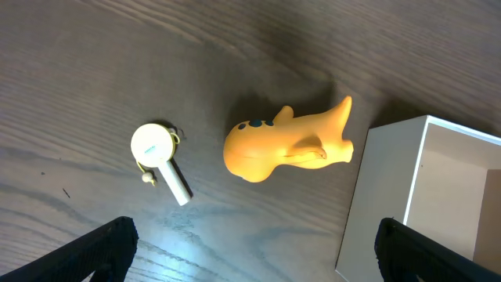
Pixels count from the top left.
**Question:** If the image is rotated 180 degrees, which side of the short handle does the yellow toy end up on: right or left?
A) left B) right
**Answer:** A)

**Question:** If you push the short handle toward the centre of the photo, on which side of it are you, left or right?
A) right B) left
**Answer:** B)

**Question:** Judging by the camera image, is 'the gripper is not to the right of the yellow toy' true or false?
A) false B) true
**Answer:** B)

